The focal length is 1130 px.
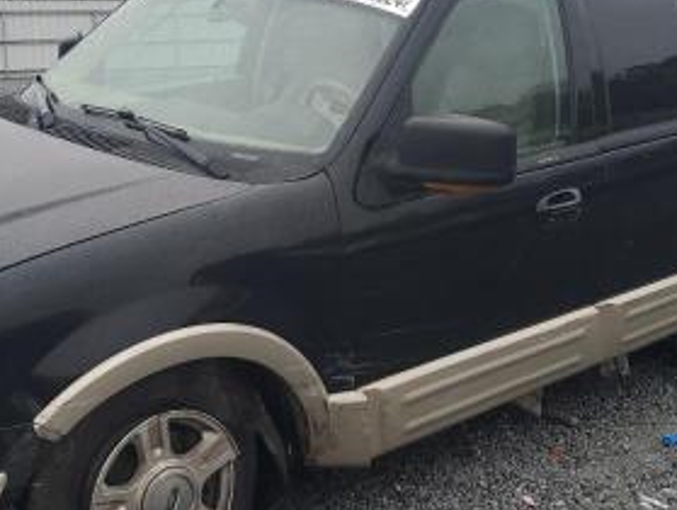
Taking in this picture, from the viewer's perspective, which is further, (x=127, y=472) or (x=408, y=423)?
(x=408, y=423)

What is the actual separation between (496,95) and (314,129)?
27.1 inches

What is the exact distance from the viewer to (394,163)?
3276mm

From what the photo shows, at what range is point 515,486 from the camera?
3905 millimetres

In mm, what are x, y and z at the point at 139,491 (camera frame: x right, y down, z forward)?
(-525, 624, 2936)

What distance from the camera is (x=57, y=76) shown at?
4.14m

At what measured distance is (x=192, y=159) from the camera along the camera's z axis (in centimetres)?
328

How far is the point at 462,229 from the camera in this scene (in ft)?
11.6

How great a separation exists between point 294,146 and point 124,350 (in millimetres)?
878

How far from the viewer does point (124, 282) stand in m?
2.77

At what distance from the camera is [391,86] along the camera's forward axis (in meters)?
3.38

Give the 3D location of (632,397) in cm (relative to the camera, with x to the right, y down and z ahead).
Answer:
(121, 59, 477)

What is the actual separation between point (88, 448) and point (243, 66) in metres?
1.47

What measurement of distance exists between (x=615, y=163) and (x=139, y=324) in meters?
1.94

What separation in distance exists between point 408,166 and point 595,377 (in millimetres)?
2081

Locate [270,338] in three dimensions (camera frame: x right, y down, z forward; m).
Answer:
(-0.19, 0.23, 3.08)

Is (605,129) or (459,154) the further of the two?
(605,129)

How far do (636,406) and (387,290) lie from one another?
5.78 ft

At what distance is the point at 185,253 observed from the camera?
290cm

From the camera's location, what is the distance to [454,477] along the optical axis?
13.0 ft
